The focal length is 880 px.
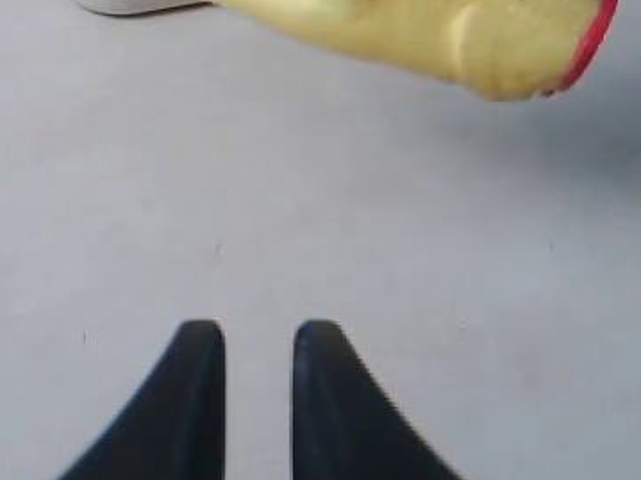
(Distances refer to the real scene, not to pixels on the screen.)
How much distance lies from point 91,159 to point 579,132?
0.292m

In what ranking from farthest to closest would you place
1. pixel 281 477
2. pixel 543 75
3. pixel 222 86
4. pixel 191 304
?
1. pixel 222 86
2. pixel 191 304
3. pixel 281 477
4. pixel 543 75

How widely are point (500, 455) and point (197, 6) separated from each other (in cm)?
34.8

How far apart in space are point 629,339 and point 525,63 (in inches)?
7.79

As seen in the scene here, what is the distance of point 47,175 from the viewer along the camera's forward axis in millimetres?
481

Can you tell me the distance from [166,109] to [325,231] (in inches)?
5.07

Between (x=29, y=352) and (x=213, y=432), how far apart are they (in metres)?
0.339

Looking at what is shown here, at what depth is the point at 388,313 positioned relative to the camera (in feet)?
1.476

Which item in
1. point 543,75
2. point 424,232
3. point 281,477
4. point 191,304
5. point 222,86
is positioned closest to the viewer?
point 543,75

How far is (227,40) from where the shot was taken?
566mm

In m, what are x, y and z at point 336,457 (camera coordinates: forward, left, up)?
(0.086, -0.001, -0.020)

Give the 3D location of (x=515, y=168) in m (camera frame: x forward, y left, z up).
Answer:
(0.520, -0.113, 0.042)

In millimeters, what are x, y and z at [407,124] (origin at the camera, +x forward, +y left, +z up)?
(535, -53, 71)

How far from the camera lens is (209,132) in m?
0.513

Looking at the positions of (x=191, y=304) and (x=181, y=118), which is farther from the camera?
(x=181, y=118)

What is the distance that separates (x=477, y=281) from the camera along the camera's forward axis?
0.467 meters

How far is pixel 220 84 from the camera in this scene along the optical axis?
1.770 feet

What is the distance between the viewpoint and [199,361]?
103 mm

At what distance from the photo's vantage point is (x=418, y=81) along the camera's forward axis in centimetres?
56.0

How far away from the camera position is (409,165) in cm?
51.4

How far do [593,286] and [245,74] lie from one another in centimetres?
23.9

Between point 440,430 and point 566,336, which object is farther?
point 566,336

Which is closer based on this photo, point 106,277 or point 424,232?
point 106,277
